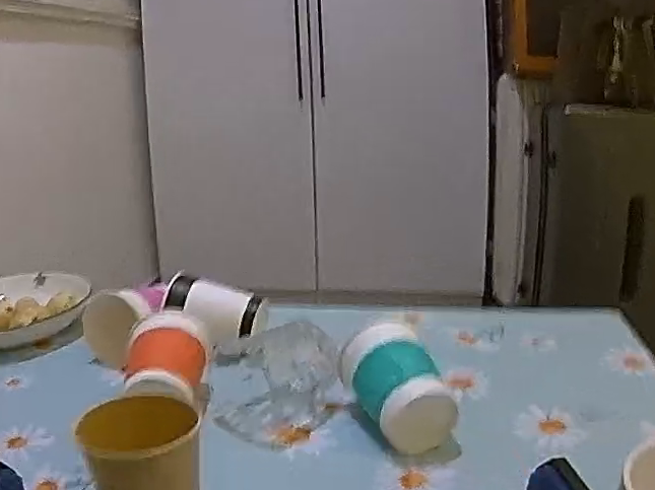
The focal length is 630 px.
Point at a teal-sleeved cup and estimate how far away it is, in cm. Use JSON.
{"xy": [388, 367], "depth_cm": 44.5}
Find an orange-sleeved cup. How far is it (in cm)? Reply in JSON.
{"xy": [168, 349], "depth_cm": 49.0}
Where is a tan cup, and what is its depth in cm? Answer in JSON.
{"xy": [128, 468], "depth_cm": 30.1}
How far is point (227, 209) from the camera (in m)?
1.877
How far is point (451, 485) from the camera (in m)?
0.395
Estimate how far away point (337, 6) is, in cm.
161.1
